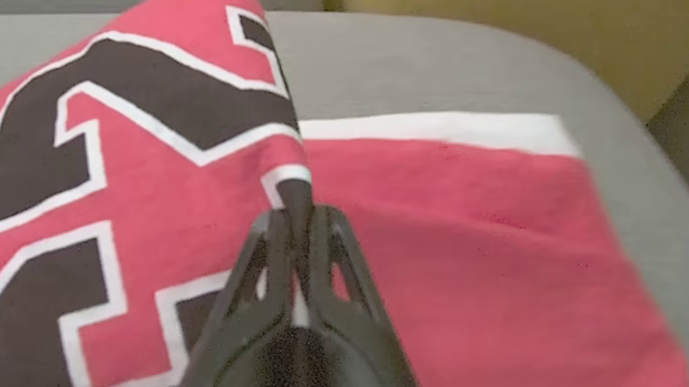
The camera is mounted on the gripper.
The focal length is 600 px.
(1) Does the camera see the spot at pixel (x=259, y=93) from a shorter distance than the spot at pixel (x=621, y=36)?
Solution: yes
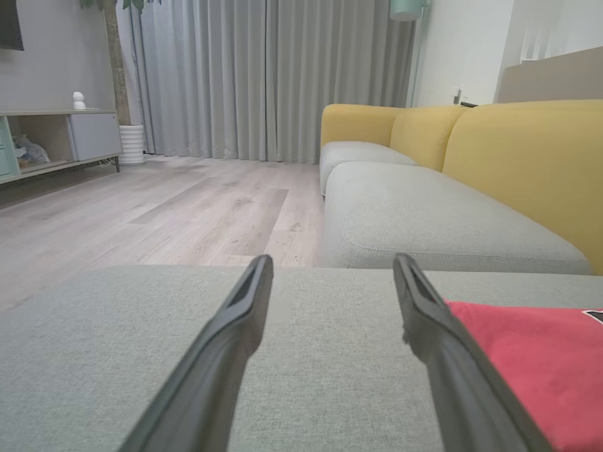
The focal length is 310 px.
(2) Does the camera see the spot at pixel (x=254, y=79) from a shorter distance than the garment seen at (x=588, y=371)?
Solution: no
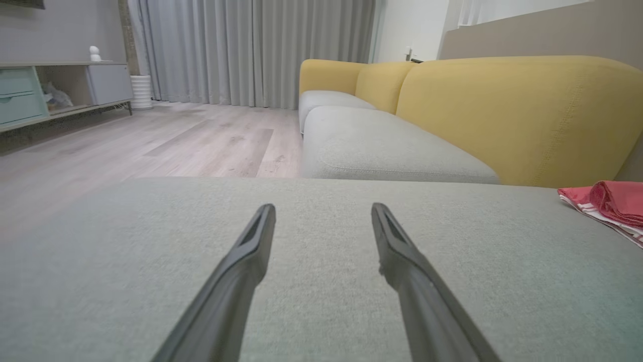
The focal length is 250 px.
(3) Does the camera see the spot at pixel (x=269, y=315) from a shorter distance than the spot at pixel (x=419, y=16)?
Solution: yes
